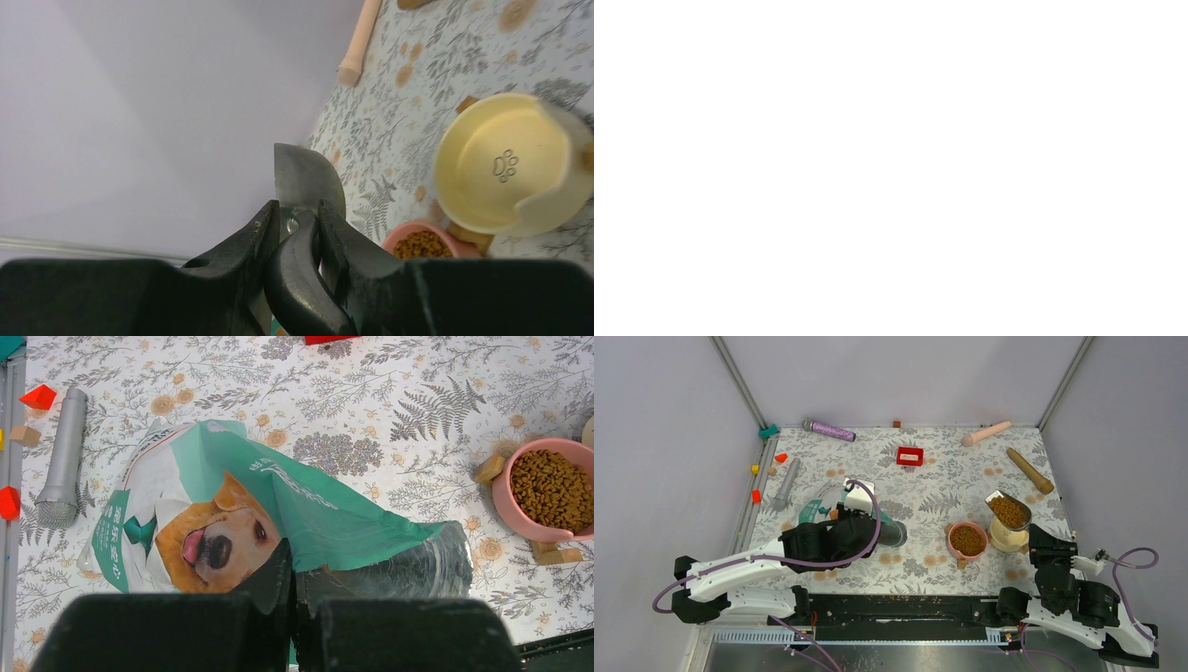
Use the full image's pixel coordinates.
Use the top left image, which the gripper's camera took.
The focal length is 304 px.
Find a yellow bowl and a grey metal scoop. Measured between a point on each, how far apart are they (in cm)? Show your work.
Yellow bowl: at (504, 164), depth ~ 28.4 cm
Grey metal scoop: at (305, 175), depth ~ 16.8 cm
Gap across the image ~ 19.1 cm
Depth gap = 28.4 - 16.8 = 11.6 cm
Total distance = sqrt(gap across the image**2 + depth gap**2) = sqrt(19.1**2 + 11.6**2) = 22.3 cm
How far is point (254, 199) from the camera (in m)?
0.988
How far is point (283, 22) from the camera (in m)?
0.661
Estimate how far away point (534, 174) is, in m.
0.258
